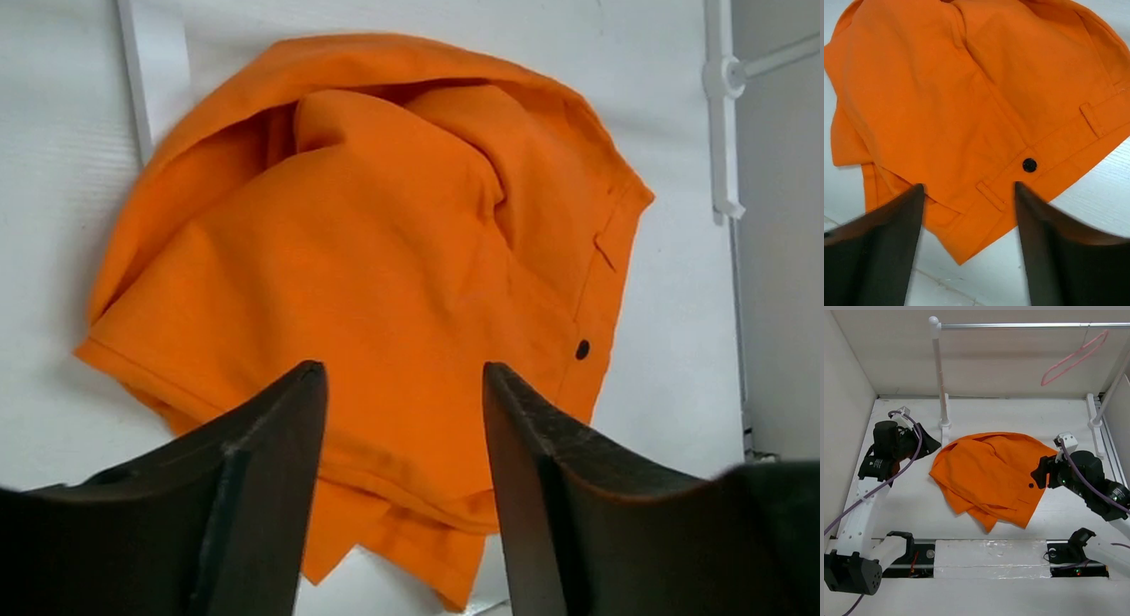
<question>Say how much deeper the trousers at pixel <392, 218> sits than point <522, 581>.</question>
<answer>24.1 centimeters</answer>
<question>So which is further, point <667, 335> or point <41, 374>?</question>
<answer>point <667, 335></answer>
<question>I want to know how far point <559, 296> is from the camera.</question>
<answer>51.6 centimeters</answer>
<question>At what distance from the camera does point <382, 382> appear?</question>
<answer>36.6 centimeters</answer>
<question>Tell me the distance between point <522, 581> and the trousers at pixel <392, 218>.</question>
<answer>26.3 centimeters</answer>
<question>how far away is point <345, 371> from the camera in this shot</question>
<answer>34.7 centimeters</answer>
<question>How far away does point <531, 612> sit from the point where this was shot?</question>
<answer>8.7 centimeters</answer>
